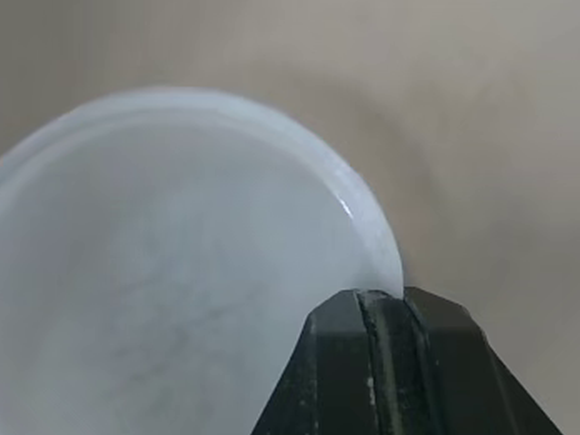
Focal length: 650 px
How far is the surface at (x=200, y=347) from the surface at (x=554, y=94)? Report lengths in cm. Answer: 7.1 cm.
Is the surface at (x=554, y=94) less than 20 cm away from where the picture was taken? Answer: Yes.
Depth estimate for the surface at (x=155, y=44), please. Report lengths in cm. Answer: 10.5 cm.
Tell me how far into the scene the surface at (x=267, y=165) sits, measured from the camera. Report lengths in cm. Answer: 10.5 cm.
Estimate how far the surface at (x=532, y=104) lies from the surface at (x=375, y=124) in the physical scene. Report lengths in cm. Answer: 2.6 cm.
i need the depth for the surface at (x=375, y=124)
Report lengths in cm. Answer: 10.5 cm.
